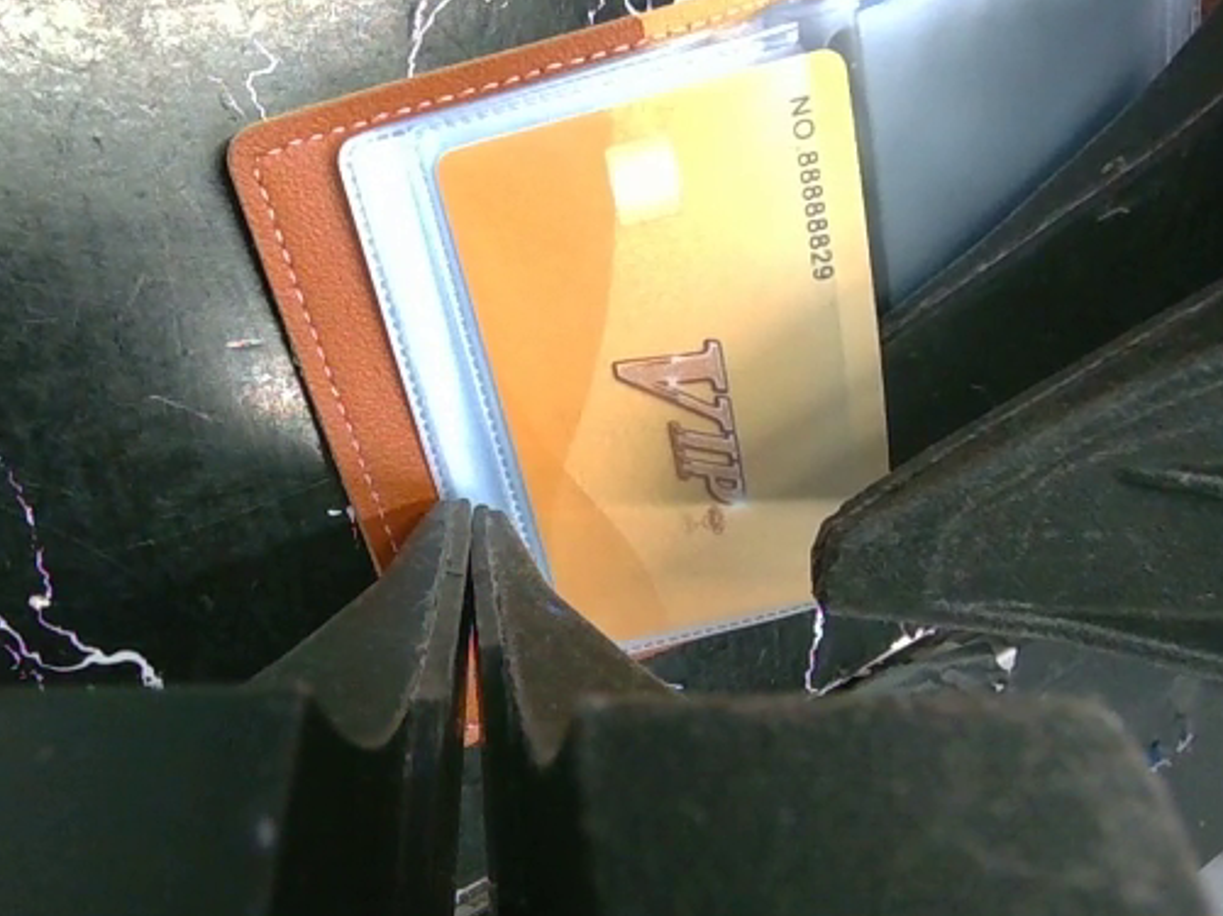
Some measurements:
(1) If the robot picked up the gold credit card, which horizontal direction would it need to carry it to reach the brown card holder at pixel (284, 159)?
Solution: left
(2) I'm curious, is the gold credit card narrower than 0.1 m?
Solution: yes
